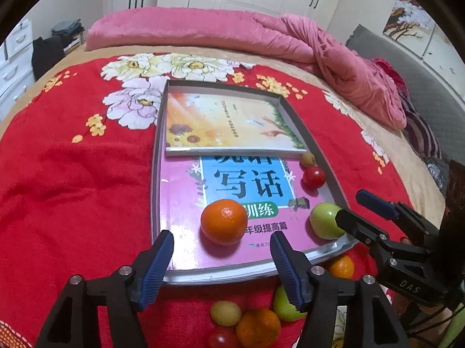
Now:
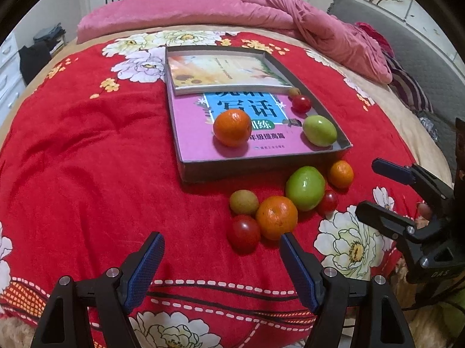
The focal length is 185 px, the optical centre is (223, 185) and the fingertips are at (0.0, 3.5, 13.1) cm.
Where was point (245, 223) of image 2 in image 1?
[222, 337]
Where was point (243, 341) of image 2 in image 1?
out of view
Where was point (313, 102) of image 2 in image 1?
[327, 176]
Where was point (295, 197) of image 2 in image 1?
[282, 311]
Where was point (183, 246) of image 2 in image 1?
out of view
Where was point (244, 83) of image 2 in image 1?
[251, 145]
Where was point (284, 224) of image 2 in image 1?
[262, 342]
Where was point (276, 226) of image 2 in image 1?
[255, 343]
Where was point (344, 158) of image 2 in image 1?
[347, 254]
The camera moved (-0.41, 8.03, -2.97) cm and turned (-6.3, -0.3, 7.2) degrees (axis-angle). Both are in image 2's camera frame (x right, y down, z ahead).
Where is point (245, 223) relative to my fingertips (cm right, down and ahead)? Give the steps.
In image 1: (222, 337)
Lens distortion: too large to triangulate
Estimated depth ≈ 15.7 cm
Right of the camera = (x - centre x) × depth / focal length = (245 - 223) × 15.7 / 185 = 1.9 cm
Down from the camera = (y - centre y) × depth / focal length = (223 - 185) × 15.7 / 185 = 3.2 cm
Offset = (right, down, depth) - fingertips = (1.9, 3.2, 15.7) - (0.0, 3.5, 13.1) = (1.9, -0.3, 2.6) cm
Between the fingers? no
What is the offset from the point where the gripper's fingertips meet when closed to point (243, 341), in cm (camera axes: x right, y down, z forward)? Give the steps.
In image 1: out of view, so can't triangulate
Estimated depth ≈ 12.7 cm
Right of the camera ≈ 1.9 cm
Down from the camera ≈ 14.7 cm
Offset = (right, down, depth) - fingertips = (1.9, 14.7, 12.7) - (0.0, 3.5, 13.1) = (1.9, 11.2, -0.4) cm
Between the fingers? no
